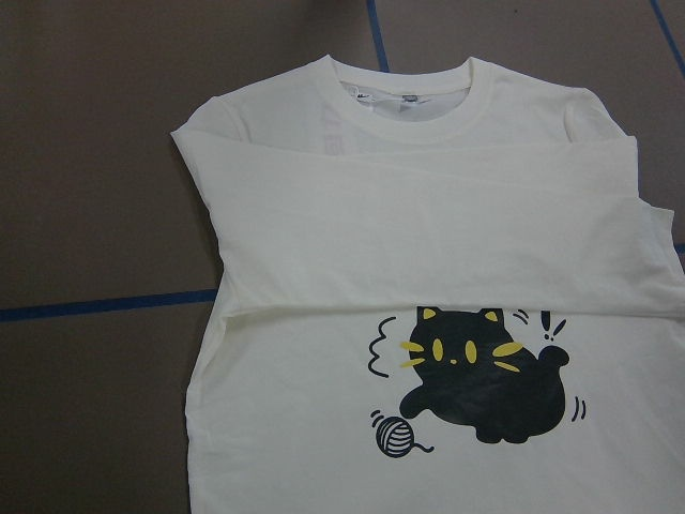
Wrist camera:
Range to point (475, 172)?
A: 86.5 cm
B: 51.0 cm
B
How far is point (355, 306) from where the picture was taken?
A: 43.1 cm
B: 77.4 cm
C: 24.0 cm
A
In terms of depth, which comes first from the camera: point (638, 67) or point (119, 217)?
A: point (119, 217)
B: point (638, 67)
A
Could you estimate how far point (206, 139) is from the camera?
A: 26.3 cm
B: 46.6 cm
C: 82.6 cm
B
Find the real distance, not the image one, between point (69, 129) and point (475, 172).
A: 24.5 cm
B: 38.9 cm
B
